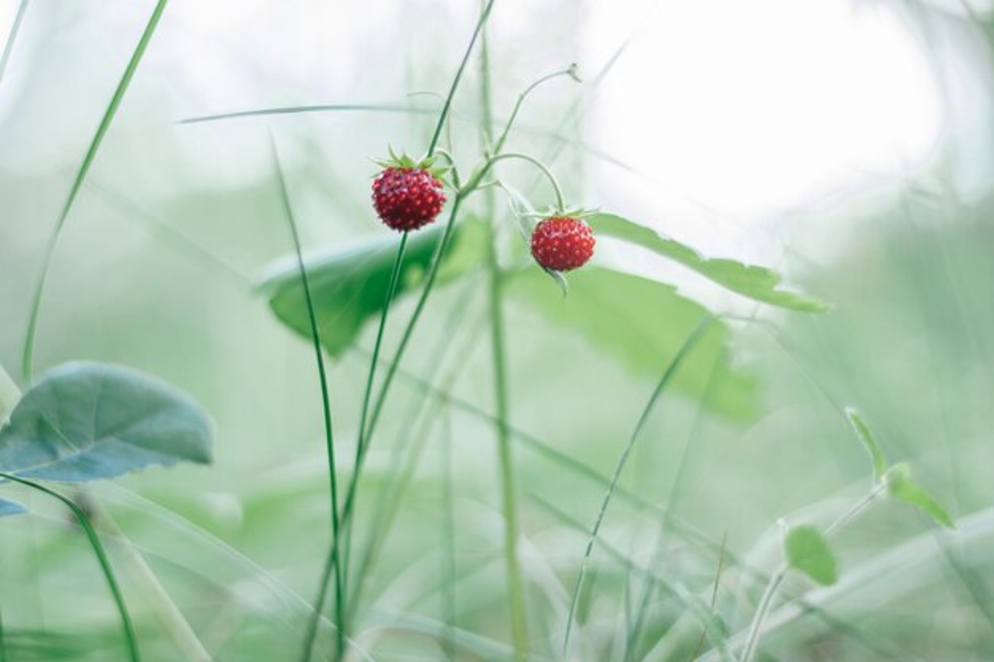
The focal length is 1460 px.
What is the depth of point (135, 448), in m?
0.238
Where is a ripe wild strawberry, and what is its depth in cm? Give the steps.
Position in the image: (407, 194)
Endpoints: (405, 156), (407, 230)
Size in the image = sqrt((407 - 405)^2 + (230 - 156)^2) = 74 px
Physical size: about 1.2 cm
Distance from the camera = focal length * physical size / size in the image = 1460 * 1.2 / 74 = 23.7 cm
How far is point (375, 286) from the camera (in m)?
0.320
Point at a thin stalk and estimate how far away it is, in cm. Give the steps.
Position in the image: (378, 410)
Endpoints: (305, 661), (458, 194)
Size in the image = sqrt((458 - 305)^2 + (661 - 194)^2) = 491 px
Physical size: about 8.4 cm
Distance from the camera = focal length * physical size / size in the image = 1460 * 8.4 / 491 = 25.0 cm
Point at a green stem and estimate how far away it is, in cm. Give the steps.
Position in the image: (370, 388)
Endpoints: (345, 594), (405, 232)
Size in the image = sqrt((405 - 345)^2 + (594 - 232)^2) = 367 px
Physical size: about 6.0 cm
Distance from the camera = focal length * physical size / size in the image = 1460 * 6.0 / 367 = 23.9 cm
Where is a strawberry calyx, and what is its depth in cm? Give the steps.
Position in the image: (415, 164)
Endpoints: (375, 159), (451, 169)
Size in the image = sqrt((451 - 375)^2 + (169 - 159)^2) = 77 px
Physical size: about 1.3 cm
Distance from the camera = focal length * physical size / size in the image = 1460 * 1.3 / 77 = 24.6 cm
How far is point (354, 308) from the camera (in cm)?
32.2
